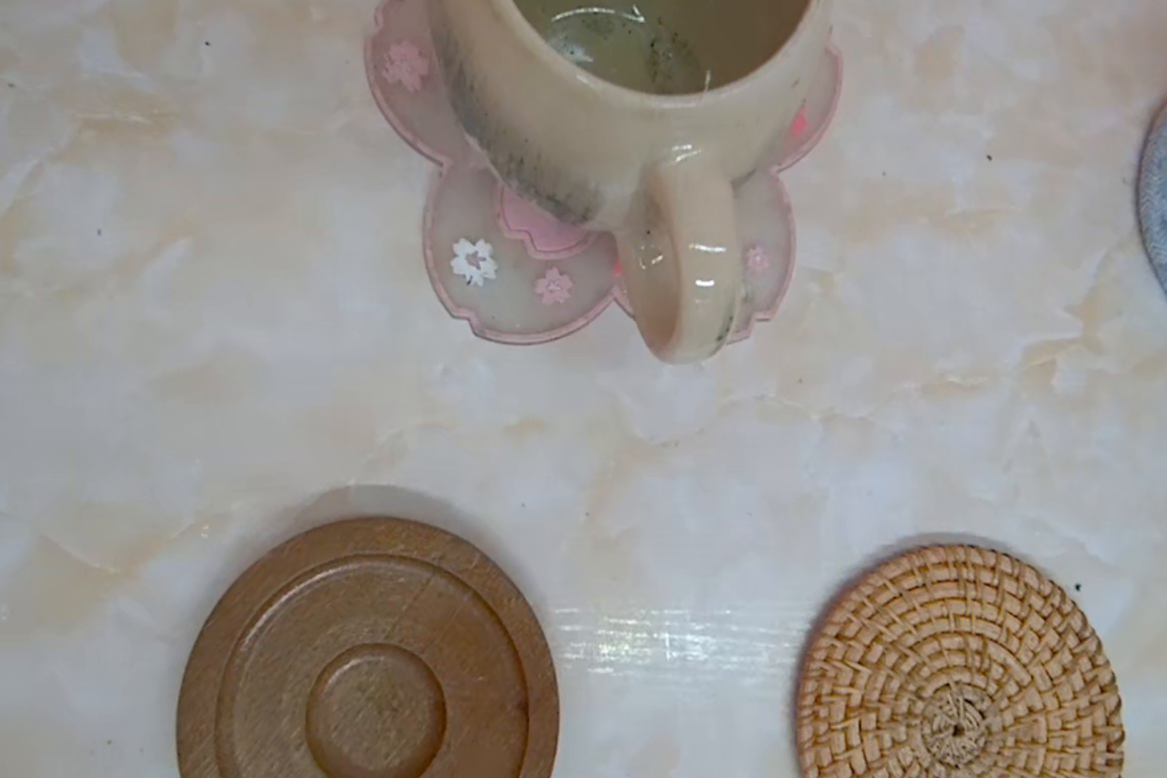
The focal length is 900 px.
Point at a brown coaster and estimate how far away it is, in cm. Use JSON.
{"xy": [369, 700], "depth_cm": 26.5}
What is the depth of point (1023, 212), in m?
0.305
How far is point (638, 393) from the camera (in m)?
0.287
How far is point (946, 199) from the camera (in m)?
0.303
